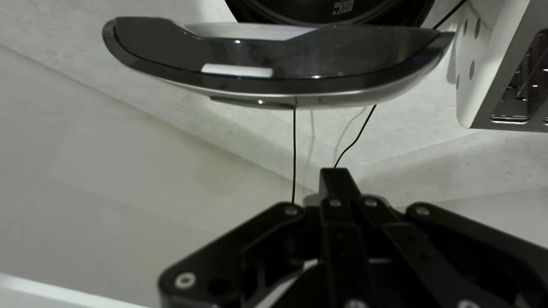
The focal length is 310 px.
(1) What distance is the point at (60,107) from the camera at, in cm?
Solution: 63.0 centimeters
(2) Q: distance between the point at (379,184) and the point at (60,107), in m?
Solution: 0.801 meters
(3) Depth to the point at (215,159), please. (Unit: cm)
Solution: 78.4 centimeters
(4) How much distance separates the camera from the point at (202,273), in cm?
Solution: 8.8 centimeters
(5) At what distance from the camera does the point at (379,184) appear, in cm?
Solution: 90.4 centimeters
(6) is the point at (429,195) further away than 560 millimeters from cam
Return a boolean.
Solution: True
